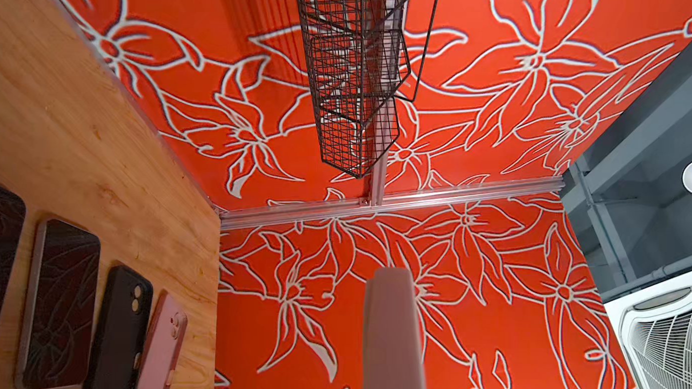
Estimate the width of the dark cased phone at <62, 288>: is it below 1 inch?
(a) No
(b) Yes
(a) No
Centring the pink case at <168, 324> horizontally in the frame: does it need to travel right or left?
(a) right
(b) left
(a) right
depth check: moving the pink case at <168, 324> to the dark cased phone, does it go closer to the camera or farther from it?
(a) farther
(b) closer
(b) closer
